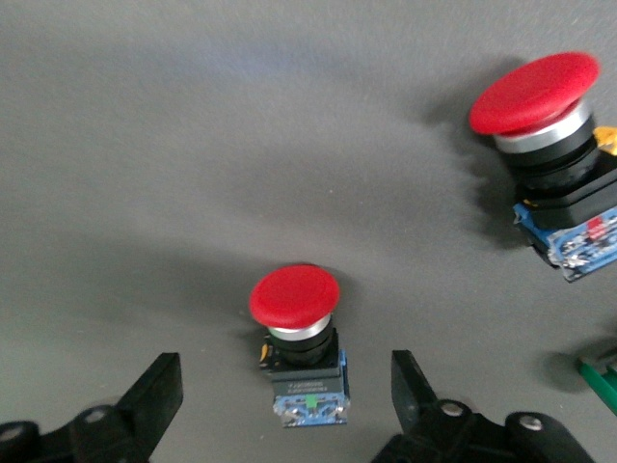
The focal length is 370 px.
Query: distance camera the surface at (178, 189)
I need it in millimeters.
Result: 162
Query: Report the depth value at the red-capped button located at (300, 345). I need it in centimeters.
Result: 16.0
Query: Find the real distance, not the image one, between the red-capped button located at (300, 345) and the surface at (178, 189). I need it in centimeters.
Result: 8.5
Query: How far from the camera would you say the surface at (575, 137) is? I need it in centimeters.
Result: 11.6
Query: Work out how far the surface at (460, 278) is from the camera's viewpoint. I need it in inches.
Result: 7.0
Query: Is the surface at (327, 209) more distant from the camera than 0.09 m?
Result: Yep
